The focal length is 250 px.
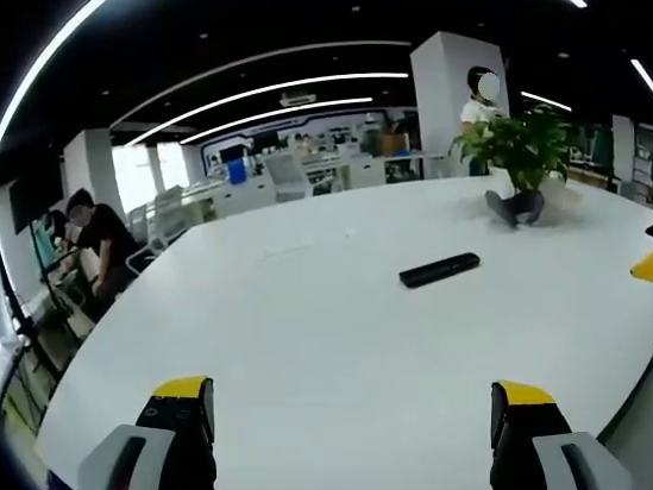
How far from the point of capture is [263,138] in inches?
198.29

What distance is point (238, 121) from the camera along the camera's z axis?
5.096 m

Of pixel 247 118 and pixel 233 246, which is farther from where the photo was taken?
pixel 247 118

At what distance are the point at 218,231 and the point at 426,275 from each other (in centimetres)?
80.7

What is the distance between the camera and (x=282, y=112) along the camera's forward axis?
5.112 metres

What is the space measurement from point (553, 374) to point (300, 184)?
82.81 inches

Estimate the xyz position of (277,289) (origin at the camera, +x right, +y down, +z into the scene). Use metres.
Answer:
(-0.087, 0.078, 0.437)

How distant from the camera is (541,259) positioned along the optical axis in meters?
0.345

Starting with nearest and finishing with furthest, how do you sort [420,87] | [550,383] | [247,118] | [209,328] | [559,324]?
[550,383]
[559,324]
[209,328]
[420,87]
[247,118]

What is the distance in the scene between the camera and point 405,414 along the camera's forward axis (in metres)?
0.182

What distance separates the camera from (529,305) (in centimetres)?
25.8

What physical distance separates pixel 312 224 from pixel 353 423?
617 mm

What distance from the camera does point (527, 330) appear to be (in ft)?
0.730

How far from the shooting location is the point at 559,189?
0.446 m

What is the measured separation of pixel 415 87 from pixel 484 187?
3.135 meters

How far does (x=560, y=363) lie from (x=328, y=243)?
0.516 m

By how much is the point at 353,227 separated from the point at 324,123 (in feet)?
16.853

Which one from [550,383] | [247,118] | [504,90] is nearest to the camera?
[550,383]

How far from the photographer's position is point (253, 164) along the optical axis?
11.613ft

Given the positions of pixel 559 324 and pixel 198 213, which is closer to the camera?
pixel 559 324

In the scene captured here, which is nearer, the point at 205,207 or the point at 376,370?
the point at 376,370

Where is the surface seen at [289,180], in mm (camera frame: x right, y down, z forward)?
(-326, -560, 2123)

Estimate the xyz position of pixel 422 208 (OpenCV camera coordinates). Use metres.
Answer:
(0.293, -0.114, 0.727)
